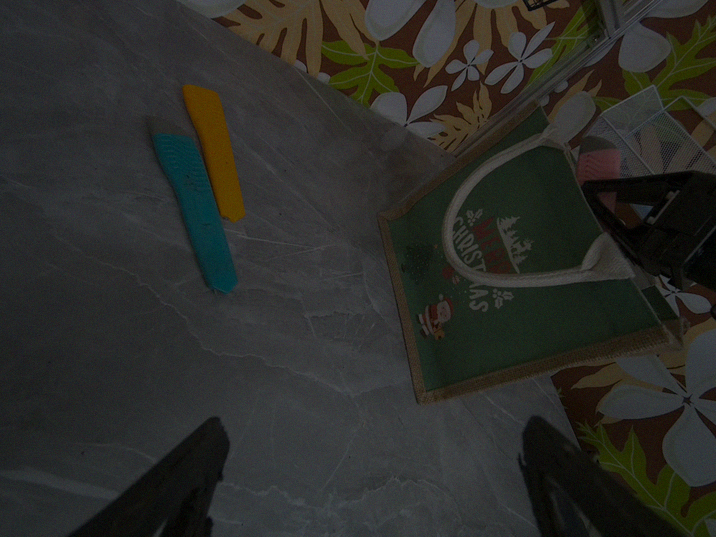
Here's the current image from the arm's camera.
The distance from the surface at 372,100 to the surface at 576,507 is 66.4 cm.
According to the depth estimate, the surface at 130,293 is 22.0 cm from the camera.
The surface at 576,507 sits 7.0 cm from the camera.
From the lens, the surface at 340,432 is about 27.5 cm away.
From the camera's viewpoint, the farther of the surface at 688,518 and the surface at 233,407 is the surface at 688,518.
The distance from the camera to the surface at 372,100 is 61.5 cm.
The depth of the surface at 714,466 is 47.7 cm.
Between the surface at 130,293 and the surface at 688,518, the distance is 88.2 cm.
